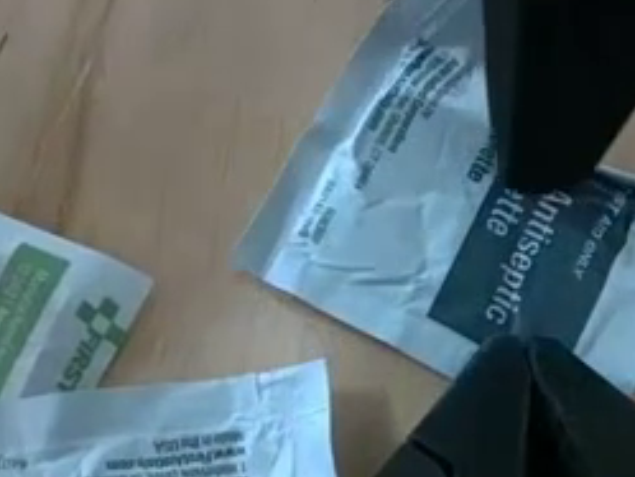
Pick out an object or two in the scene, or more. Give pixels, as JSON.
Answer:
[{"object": "dark printed label", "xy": [534, 261]}]

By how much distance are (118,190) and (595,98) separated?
0.05 meters

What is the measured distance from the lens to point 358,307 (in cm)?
9.1

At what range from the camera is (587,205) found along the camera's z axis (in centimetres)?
9.2

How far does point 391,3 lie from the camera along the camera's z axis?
0.10m

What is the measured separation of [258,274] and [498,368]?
0.03 meters

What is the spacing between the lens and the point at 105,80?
3.95 inches

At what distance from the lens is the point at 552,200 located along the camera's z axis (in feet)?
0.31

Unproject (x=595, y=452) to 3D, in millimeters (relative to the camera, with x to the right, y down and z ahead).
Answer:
(25, 19, 71)

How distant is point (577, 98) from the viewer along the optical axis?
84 mm

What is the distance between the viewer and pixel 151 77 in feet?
0.33

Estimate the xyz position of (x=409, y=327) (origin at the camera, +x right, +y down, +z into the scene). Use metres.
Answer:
(0.010, 0.010, 0.090)

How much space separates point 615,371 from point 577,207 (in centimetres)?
1.9

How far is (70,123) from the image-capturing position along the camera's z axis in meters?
0.10

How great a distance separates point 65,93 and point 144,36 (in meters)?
0.01
